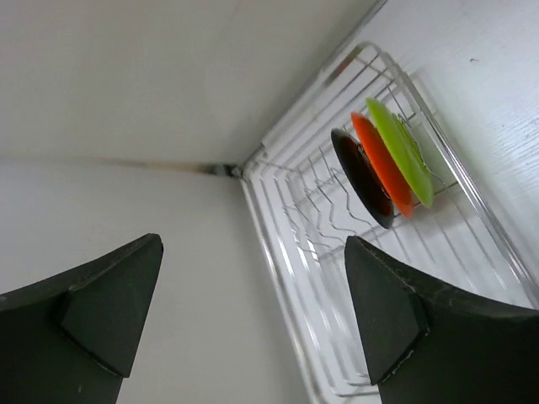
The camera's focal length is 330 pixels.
Which lateral direction should the end effector move to get clear of the lime green plate at x=400, y=147?
Answer: left
Is the black plate at x=361, y=177 located at a straight-line distance greater than 600 mm from the gripper's fingertips?
Answer: no
So in this frame, is the gripper off to the left or the right of the orange-red plate at x=384, y=164?
Answer: left
Advancing 100 mm: do the gripper fingertips pass the orange-red plate at x=384, y=164?
Answer: no
